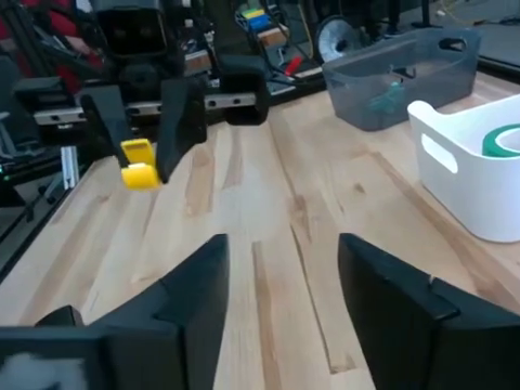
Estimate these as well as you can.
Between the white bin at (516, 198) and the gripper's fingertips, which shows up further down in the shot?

the gripper's fingertips

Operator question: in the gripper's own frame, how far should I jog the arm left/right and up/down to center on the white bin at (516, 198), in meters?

right by 0.170 / down by 0.033

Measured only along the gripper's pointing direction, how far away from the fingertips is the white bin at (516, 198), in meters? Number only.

0.131

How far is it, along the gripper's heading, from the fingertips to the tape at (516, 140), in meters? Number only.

0.198

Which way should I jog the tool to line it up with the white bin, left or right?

right

